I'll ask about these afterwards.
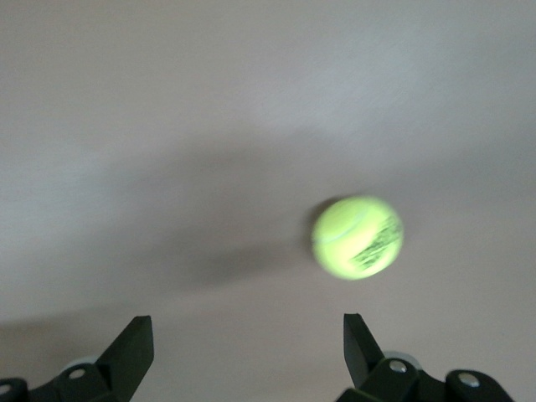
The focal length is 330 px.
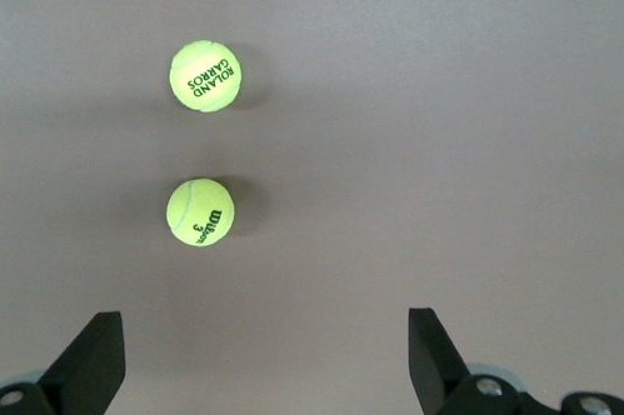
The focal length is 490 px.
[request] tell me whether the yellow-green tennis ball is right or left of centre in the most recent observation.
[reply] left
